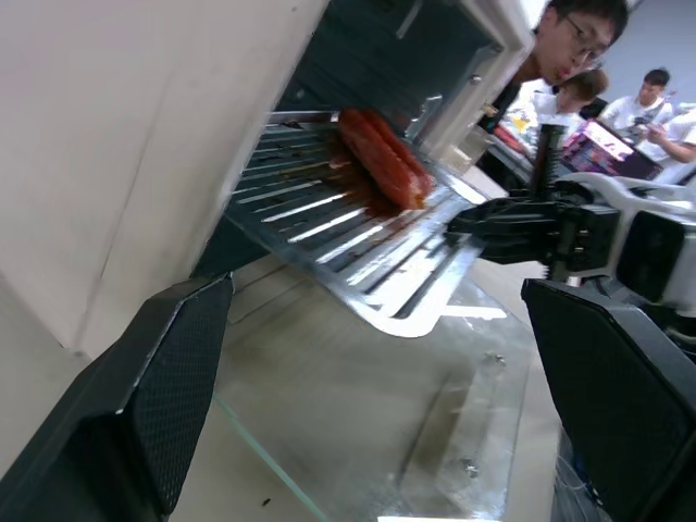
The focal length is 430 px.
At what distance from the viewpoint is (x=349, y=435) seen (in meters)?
0.213

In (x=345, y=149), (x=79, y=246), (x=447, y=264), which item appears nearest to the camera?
(x=79, y=246)

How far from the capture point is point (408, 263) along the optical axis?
208mm

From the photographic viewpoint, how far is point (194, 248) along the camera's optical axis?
11.6cm

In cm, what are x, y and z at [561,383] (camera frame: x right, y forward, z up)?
(4.2, 8.4, -2.4)

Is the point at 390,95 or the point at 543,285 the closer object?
the point at 543,285

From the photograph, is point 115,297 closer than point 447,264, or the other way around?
point 115,297

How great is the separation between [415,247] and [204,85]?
0.148m

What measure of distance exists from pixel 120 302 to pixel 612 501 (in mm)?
138

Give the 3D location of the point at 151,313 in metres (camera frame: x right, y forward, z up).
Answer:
(-0.033, 0.073, -0.009)

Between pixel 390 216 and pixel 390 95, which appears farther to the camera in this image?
pixel 390 95

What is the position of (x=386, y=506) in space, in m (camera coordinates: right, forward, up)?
(0.018, 0.195, -0.112)

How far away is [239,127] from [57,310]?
0.381ft

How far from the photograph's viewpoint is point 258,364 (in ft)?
0.706

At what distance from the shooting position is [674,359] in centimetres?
6.4

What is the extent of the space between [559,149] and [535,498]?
209mm

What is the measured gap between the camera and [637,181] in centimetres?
26.7

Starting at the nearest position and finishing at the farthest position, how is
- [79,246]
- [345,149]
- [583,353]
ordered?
1. [583,353]
2. [79,246]
3. [345,149]

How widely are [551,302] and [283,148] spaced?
21.4 centimetres

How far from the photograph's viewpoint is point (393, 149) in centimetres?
29.8

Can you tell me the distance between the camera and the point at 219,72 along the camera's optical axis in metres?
0.097

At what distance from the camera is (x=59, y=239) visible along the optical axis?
14.1cm

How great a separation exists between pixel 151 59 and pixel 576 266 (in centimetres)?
23.1
